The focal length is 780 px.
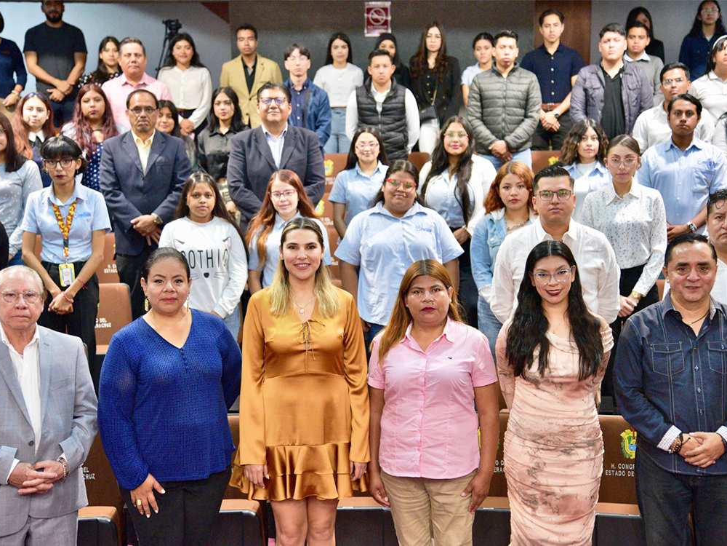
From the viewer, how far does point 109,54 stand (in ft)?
20.2

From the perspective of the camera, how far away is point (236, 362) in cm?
266

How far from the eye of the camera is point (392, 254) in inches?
144

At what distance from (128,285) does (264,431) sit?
77.5 inches

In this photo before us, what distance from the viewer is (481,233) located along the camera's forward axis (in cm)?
376

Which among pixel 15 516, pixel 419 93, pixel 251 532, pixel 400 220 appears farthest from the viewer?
pixel 419 93

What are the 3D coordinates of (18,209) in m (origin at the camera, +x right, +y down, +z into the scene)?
(-1.82, -0.34, 4.15)

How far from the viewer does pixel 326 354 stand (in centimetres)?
257

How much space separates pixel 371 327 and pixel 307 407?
1.19m

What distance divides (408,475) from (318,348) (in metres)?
0.51

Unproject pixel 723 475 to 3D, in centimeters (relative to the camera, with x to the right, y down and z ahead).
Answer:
(114, 64, 248)

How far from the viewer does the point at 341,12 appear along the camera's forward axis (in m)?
7.70

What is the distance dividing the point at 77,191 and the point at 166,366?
1.80 m

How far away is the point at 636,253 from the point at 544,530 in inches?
66.5

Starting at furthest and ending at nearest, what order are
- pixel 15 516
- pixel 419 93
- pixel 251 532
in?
pixel 419 93 > pixel 251 532 > pixel 15 516

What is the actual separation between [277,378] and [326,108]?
3.66 meters

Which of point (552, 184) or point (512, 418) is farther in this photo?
point (552, 184)

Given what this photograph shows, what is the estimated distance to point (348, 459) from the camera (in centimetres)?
259

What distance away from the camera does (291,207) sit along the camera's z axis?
12.4 feet

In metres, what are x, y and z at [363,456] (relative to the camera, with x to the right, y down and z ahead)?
(0.00, 0.60, 2.58)

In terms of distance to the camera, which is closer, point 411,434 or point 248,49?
point 411,434

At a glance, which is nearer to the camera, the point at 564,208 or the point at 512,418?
the point at 512,418

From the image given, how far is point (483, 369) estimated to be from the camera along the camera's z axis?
257 cm
